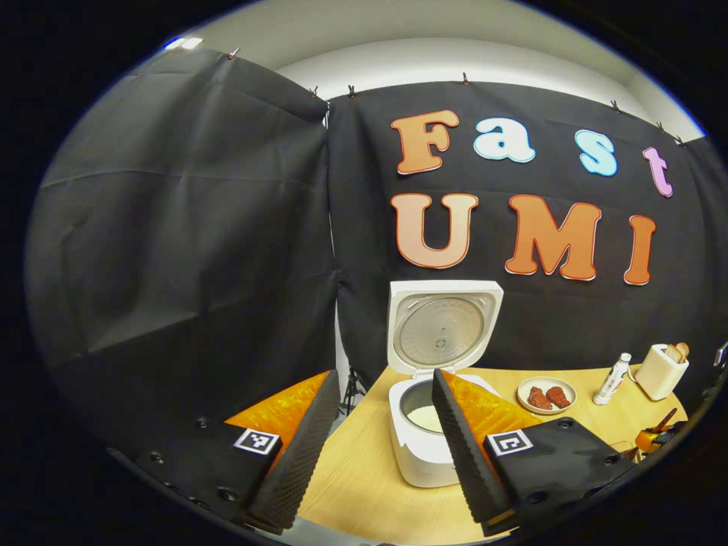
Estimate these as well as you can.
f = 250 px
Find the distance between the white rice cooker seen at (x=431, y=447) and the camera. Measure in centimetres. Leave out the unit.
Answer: 26.4
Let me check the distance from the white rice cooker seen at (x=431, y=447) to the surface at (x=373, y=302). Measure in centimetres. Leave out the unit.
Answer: 77.6
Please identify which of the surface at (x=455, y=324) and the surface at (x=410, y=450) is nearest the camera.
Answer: surface at (x=410, y=450)
